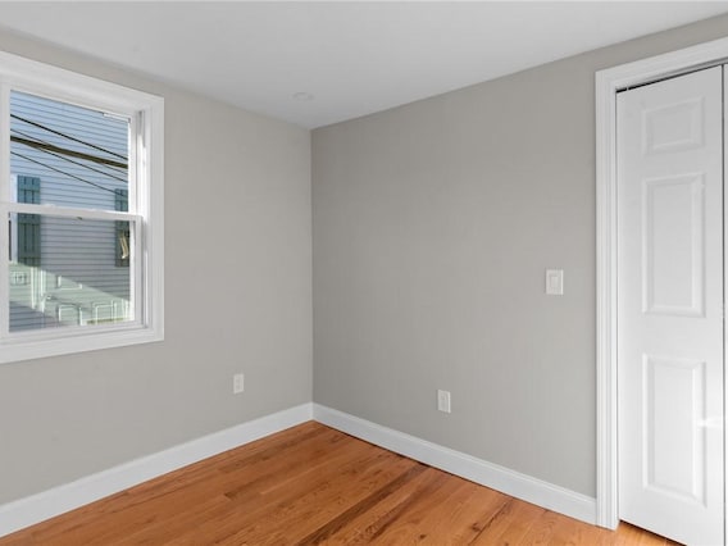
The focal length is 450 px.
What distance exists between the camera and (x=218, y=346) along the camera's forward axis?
2969mm

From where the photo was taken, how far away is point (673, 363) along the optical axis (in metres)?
2.10

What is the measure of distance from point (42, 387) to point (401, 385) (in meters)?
2.05

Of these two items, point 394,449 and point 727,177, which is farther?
point 394,449

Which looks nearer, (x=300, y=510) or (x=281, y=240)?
(x=300, y=510)

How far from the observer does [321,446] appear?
3091mm

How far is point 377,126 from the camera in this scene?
10.3ft

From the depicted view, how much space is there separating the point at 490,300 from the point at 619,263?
68 cm

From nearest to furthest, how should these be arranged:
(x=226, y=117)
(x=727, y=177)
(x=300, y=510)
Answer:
(x=727, y=177), (x=300, y=510), (x=226, y=117)

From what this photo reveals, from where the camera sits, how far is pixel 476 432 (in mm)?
2685

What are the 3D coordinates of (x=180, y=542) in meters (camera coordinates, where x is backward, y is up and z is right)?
(-2.05, -1.25, -0.85)

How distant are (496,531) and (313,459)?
47.5 inches

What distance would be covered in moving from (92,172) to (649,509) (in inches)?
132

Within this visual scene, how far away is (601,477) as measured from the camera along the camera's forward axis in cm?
222

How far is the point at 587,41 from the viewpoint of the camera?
2.16 metres

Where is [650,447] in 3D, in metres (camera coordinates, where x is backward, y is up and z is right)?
(-2.17, -0.83, 1.35)

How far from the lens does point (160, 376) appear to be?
8.75 feet

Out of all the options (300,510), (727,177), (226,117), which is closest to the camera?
(727,177)

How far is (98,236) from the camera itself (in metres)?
2.49

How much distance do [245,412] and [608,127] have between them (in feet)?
9.11

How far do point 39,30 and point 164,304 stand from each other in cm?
149

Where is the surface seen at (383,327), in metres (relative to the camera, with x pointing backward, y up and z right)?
(-3.14, -0.38, 0.14)
